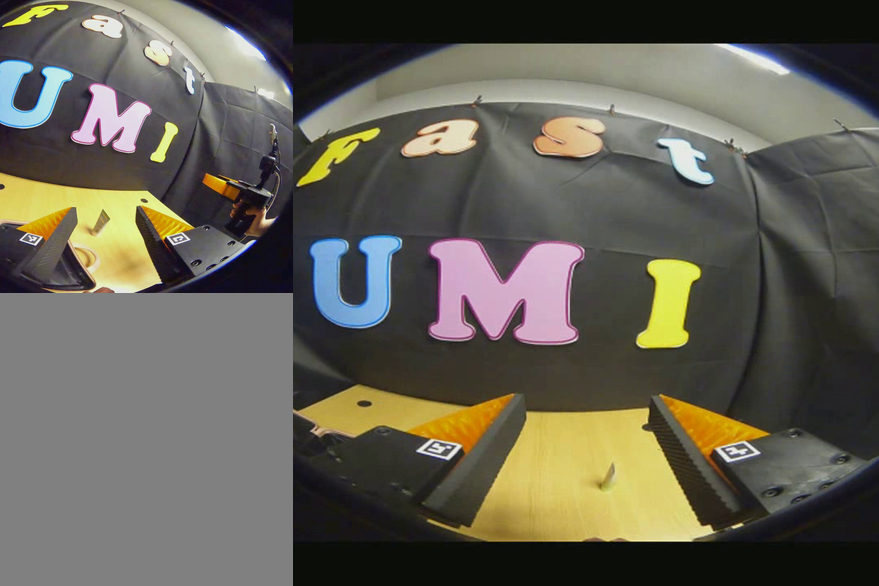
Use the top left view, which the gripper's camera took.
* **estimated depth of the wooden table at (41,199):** 392 millimetres.
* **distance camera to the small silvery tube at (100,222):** 368 millimetres.
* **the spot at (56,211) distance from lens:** 388 millimetres.
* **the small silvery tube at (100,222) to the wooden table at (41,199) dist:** 313 millimetres.
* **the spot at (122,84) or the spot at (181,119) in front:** The spot at (122,84).
